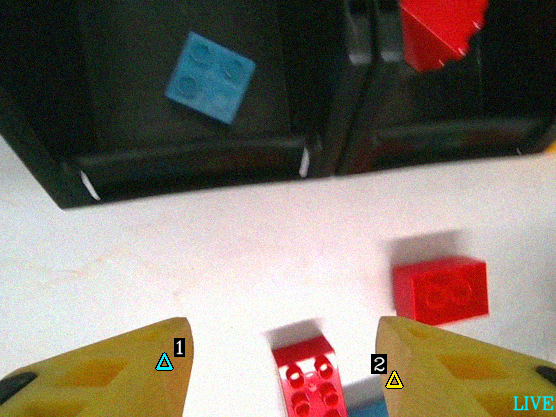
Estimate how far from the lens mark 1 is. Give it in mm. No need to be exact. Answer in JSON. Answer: {"answer_mm": 74}
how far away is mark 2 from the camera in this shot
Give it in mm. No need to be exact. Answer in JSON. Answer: {"answer_mm": 80}
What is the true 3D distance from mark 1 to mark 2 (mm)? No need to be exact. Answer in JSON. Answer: {"answer_mm": 53}
